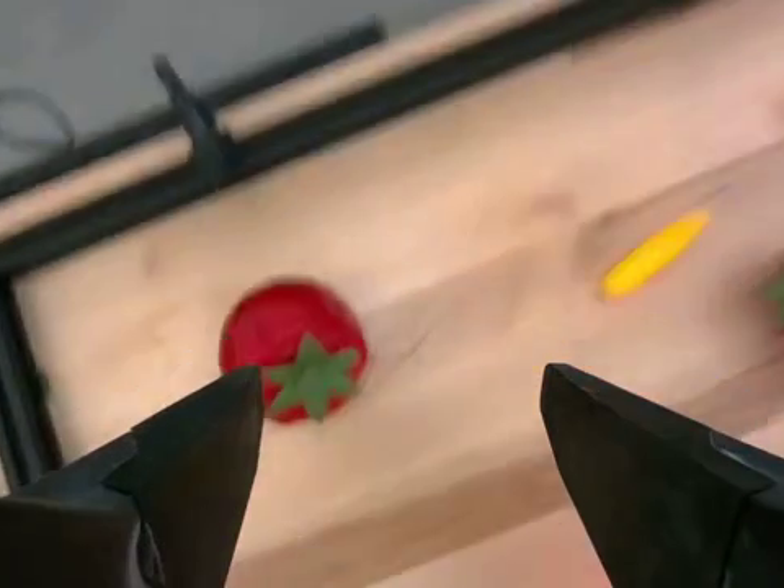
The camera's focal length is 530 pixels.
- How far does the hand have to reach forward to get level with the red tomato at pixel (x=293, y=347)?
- around 4.3 in
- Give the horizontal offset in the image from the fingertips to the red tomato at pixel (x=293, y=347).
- left by 1.4 in
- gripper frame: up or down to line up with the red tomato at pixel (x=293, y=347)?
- down
